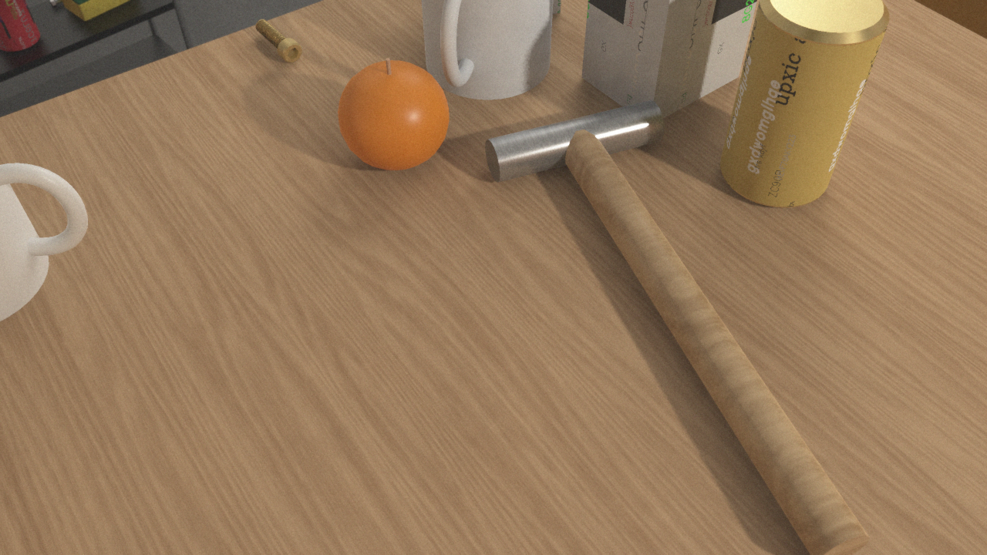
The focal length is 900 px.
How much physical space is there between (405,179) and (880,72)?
1.126 ft

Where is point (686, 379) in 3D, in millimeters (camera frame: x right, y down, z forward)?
(99, 52, 460)

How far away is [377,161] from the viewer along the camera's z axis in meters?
0.538

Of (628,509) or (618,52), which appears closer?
(628,509)

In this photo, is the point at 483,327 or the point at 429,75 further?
the point at 429,75

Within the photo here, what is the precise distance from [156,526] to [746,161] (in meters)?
0.370

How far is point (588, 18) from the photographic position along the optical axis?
0.590m

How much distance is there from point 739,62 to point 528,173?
0.179 meters

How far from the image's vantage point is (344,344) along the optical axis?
47.5cm

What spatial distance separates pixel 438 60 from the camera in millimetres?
606

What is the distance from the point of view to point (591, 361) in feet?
1.534

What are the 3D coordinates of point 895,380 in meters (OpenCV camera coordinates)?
(0.205, 0.052, 0.459)

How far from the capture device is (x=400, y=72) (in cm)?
52.9

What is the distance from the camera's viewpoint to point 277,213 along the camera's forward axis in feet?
1.773

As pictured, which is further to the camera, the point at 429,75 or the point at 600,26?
the point at 600,26

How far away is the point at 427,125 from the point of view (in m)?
0.528

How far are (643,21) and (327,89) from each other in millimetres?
220
